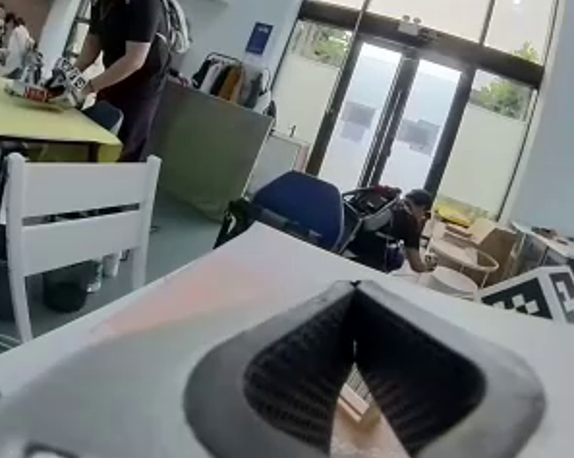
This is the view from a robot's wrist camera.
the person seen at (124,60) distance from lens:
1.22m
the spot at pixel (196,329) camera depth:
0.45m
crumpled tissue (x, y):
not visible
